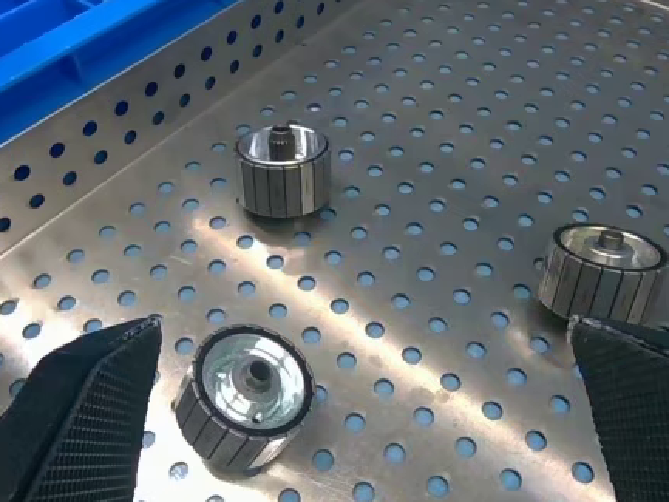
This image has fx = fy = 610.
Between the metal rollers at <246, 396> and the surface at <417, 315>, the one that lies farther from the camera is the surface at <417, 315>.
Depth-wise, of the surface at <566, 277> and the surface at <234, 420>, the nearer is the surface at <234, 420>.
The depth of the surface at <133, 51> is 24.4 centimetres.
Of the surface at <196, 11> and the surface at <158, 474>, the camera is closer to the surface at <158, 474>.
The surface at <439, 252> sits 24.6 centimetres from the camera.
